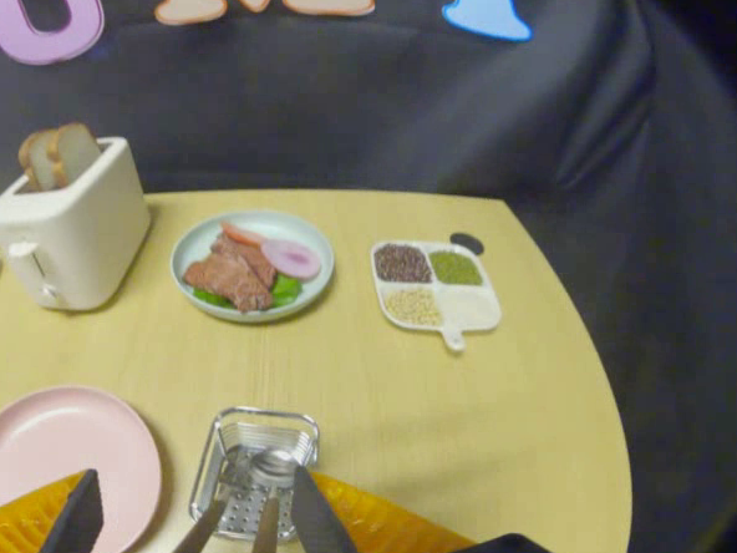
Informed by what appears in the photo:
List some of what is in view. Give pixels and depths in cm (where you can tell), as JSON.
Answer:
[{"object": "table", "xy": [397, 440], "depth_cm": 36.2}, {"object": "cream toaster", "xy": [74, 221], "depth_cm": 32.7}, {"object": "wire cutlery holder", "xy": [260, 452]}, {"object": "fork", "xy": [198, 537]}, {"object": "spoon", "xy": [268, 515]}, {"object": "pink plate", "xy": [61, 465], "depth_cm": 25.3}]

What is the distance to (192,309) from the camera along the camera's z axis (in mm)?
440

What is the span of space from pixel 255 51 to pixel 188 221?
350 millimetres

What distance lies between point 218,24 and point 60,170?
39.4 centimetres

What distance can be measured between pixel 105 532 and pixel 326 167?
711 millimetres

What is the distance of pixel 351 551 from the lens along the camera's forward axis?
0.085 metres

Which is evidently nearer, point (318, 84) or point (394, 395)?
point (394, 395)

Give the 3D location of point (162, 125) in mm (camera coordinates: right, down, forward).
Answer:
(-337, -325, 619)

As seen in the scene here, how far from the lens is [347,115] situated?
664mm

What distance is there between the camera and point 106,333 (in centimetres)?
38.8

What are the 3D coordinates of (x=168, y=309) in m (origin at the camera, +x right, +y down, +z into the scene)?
(-0.231, 0.043, 0.433)

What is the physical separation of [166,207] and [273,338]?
34.8 cm

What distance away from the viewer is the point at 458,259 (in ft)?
1.836

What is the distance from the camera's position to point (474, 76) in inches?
24.20

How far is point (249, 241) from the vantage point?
49.8 centimetres

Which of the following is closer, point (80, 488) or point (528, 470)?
point (80, 488)

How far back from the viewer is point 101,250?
381 mm

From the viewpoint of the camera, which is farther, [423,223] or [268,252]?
[423,223]
